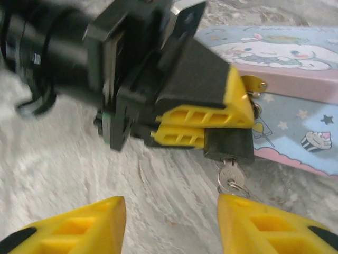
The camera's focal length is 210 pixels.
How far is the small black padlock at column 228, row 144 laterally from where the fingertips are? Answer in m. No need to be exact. right: 0.04 m
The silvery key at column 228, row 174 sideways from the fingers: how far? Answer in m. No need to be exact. right: 0.03 m
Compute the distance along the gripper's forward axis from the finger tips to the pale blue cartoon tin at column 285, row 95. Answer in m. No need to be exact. ~0.06 m
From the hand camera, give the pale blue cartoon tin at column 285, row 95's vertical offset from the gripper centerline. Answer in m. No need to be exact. up: 0.03 m
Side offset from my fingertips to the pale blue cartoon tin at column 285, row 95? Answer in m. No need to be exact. right: 0.08 m
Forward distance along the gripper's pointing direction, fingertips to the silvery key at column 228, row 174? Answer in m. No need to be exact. ~0.03 m
